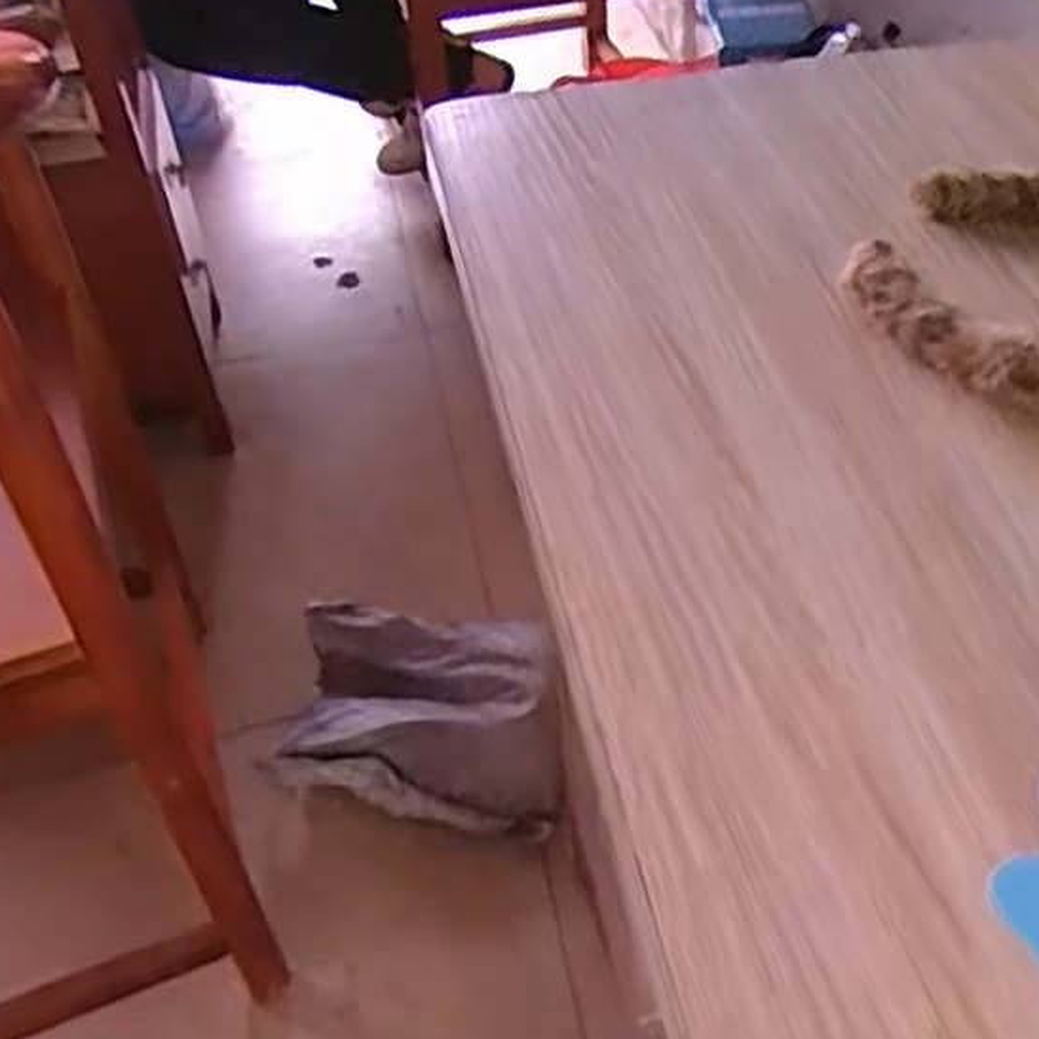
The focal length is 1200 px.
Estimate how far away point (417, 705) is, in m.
1.052
